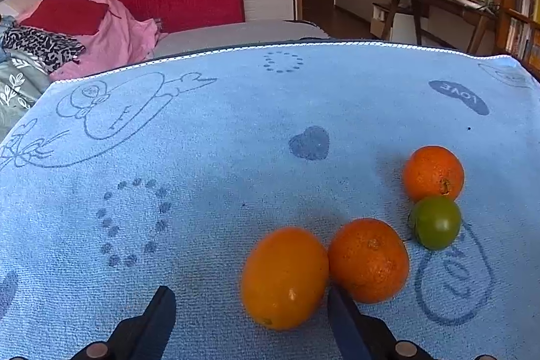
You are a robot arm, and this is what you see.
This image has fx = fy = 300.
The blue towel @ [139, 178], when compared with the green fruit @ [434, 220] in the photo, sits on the left.
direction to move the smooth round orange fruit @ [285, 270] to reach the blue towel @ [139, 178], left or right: left
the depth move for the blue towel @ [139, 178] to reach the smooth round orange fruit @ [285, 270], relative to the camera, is closer
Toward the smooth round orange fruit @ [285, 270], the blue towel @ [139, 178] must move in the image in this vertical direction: down.
